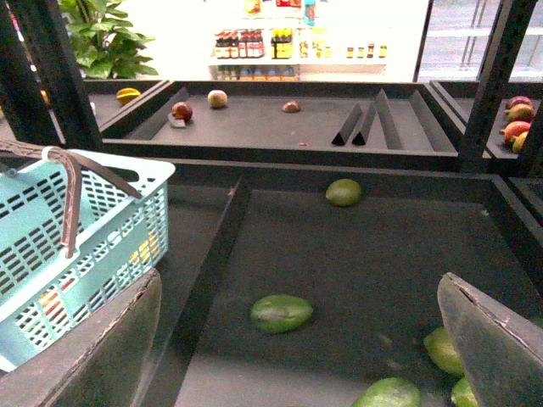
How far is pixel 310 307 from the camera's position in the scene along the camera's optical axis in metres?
0.551

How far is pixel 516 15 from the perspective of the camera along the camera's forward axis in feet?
2.144

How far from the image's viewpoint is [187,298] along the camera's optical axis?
52.2 cm

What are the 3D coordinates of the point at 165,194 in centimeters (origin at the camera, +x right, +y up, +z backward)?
(-19.5, 2.4, -62.2)

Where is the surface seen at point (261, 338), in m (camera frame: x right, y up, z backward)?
(-0.016, -0.212, -0.543)

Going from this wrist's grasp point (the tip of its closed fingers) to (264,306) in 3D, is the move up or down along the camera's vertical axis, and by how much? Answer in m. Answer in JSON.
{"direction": "down", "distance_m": 0.137}

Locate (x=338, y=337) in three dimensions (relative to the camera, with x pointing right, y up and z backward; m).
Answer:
(0.106, -0.208, -0.537)

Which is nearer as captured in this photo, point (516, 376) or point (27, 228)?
point (516, 376)

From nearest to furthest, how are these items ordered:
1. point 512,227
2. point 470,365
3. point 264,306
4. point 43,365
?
1. point 43,365
2. point 470,365
3. point 264,306
4. point 512,227

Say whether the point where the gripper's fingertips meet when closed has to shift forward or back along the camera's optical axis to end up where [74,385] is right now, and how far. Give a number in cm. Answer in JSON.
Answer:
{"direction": "back", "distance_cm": 3.8}

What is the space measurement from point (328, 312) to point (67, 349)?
1.812 ft

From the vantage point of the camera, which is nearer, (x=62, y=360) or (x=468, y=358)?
(x=62, y=360)

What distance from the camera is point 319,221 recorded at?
0.803 m

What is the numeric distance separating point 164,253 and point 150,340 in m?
0.622

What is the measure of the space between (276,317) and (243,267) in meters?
0.172

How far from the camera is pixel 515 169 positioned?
2.768ft

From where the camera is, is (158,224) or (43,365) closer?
(43,365)

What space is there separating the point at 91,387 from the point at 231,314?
1.755 feet

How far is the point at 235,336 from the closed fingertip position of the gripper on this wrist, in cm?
48.8

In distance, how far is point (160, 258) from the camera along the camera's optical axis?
26.90 inches

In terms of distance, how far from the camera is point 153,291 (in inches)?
3.64

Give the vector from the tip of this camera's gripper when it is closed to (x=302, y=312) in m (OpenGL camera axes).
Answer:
(0.041, -0.145, -0.437)

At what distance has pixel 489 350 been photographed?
0.259 ft

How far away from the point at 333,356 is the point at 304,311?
0.079 meters

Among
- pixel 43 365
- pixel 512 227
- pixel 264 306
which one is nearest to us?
pixel 43 365

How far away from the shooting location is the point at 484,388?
8.1 centimetres

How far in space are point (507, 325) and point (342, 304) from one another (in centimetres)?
54.3
